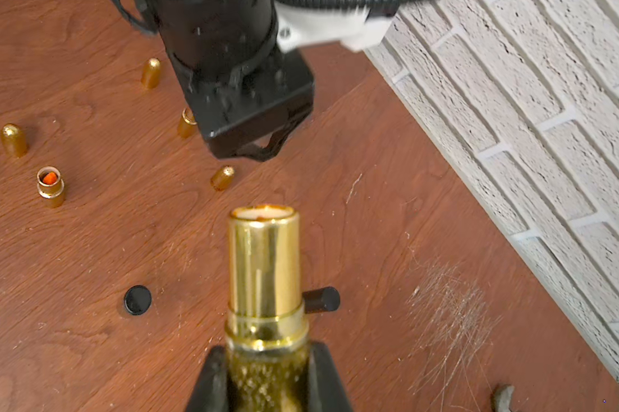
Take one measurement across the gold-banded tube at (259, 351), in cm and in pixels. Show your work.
Actual size ≈ 1.6 cm
Opposite edges: (228, 353), (308, 349)
Apparent size = √((308 - 228)² + (353 - 349)²) = 80 px
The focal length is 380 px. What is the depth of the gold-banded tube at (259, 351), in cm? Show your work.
Depth = focal length × actual size / apparent size = 380 × 1.6 / 80 = 7.6 cm
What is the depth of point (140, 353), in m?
0.335
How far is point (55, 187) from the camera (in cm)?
30.8
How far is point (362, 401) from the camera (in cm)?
40.3
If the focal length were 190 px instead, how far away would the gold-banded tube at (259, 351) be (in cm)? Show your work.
Depth = focal length × actual size / apparent size = 190 × 1.6 / 80 = 3.8 cm
